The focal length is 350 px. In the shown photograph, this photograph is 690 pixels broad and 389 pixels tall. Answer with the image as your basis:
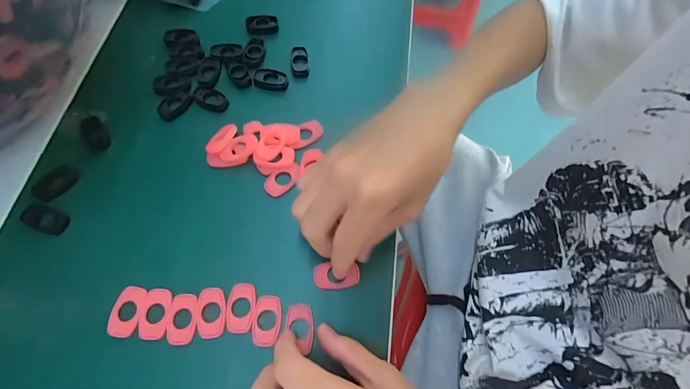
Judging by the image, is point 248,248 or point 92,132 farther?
point 92,132

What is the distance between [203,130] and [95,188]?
93 millimetres

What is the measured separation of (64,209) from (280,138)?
17.1 centimetres

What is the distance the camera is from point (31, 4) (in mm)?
195

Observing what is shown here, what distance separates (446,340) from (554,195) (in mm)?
194

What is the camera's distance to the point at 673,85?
21.8 cm

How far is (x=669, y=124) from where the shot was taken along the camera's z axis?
8.94 inches

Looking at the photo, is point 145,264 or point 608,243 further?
point 608,243

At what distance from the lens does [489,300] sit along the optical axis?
1.127ft

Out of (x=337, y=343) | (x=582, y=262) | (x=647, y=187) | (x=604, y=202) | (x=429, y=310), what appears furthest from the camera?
(x=429, y=310)

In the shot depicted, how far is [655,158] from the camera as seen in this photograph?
0.788 ft

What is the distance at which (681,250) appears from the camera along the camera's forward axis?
8.53 inches

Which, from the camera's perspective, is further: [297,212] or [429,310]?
[429,310]

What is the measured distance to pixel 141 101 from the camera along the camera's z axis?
0.30m

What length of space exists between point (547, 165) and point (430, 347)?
0.759 ft

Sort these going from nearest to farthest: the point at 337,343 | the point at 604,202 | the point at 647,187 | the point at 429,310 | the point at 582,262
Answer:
the point at 337,343 < the point at 647,187 < the point at 604,202 < the point at 582,262 < the point at 429,310

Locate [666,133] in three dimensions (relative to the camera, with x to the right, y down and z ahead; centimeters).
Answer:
(21.2, -4.0, 23.0)

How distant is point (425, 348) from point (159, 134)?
350 mm

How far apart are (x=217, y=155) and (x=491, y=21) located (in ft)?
0.89

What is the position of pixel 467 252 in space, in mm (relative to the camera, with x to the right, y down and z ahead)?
(154, 73, 439)

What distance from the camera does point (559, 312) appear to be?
0.32 metres

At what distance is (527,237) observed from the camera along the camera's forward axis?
0.35 metres

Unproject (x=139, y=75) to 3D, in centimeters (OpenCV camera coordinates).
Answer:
(-18.7, -10.8, 31.7)
